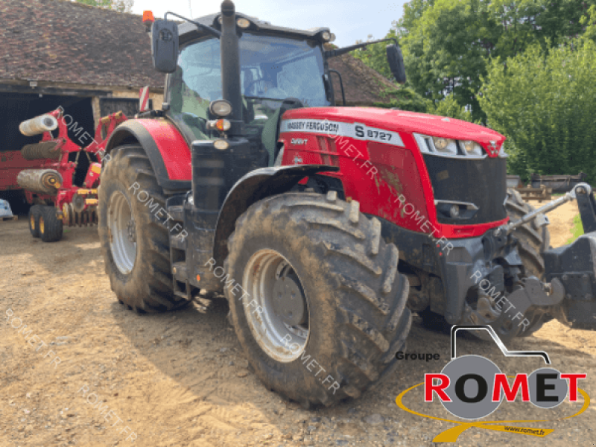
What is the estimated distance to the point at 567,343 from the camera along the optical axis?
3760mm

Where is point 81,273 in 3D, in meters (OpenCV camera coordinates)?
(-2.90, 0.67, 6.48)

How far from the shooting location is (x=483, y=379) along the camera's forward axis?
3.02 metres

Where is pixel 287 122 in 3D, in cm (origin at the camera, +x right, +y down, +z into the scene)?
(-8, -77, 370)

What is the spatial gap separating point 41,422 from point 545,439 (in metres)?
2.83

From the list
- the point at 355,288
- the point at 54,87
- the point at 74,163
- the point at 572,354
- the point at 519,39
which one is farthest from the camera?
the point at 519,39

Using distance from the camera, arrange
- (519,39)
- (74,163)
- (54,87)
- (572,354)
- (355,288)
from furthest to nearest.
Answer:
(519,39) > (54,87) > (74,163) > (572,354) > (355,288)

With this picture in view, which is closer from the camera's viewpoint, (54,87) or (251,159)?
(251,159)

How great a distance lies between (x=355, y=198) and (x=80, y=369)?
7.66 ft

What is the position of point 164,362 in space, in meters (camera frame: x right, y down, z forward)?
(-1.00, 1.04, 3.61)

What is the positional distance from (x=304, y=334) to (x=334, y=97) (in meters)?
2.34

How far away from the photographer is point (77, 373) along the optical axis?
3439mm

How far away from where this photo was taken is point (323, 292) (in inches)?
101

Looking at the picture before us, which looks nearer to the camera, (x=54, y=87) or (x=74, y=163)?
(x=74, y=163)

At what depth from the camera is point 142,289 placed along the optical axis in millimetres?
4289

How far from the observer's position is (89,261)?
23.8 ft

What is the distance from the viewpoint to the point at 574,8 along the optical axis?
24438 millimetres

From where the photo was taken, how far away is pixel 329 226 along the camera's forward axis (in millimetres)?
2592

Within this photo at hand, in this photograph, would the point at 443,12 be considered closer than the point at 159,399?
No

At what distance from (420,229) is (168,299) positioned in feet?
8.21

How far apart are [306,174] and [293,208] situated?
458mm

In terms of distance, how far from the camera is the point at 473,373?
3.05 metres

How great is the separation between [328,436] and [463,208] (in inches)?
60.3
